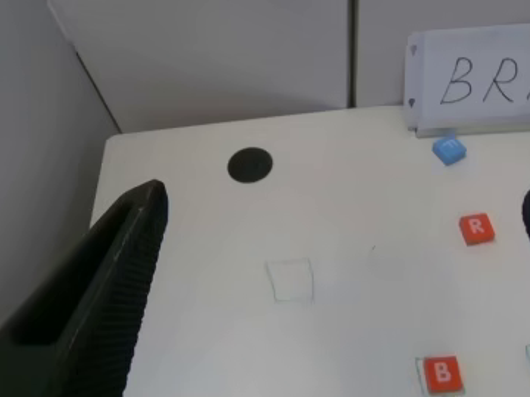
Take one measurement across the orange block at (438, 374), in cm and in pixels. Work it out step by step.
True size ≈ 3.3 cm
Edges: (424, 377), (459, 372)
Apparent size = √((459 − 424)² + (377 − 372)²) = 35 px
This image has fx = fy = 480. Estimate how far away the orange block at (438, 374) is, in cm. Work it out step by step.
Depth = focal length × true size ÷ apparent size = 480 × 3.3 ÷ 35 = 45.3 cm
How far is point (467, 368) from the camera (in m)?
0.46
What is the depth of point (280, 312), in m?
0.50
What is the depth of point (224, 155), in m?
0.62
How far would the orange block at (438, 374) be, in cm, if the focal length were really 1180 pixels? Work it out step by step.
Depth = focal length × true size ÷ apparent size = 1180 × 3.3 ÷ 35 = 111.3 cm
